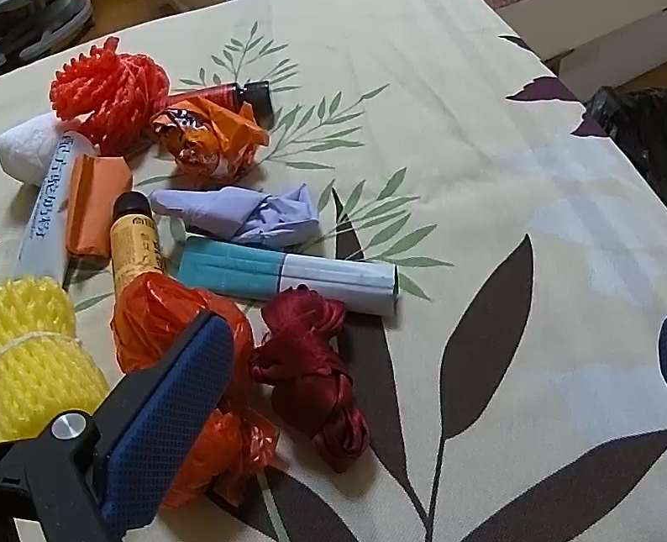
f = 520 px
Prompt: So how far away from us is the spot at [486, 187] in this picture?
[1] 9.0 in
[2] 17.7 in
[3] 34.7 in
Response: 1

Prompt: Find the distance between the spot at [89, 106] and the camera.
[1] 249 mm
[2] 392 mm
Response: 1

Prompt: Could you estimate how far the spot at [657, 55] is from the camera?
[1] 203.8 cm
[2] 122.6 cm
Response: 2

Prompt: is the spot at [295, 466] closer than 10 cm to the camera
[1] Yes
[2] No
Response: 2

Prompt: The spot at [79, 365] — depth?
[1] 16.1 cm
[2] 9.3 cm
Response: 1

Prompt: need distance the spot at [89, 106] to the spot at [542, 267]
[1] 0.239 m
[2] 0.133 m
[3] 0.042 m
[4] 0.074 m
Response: 1

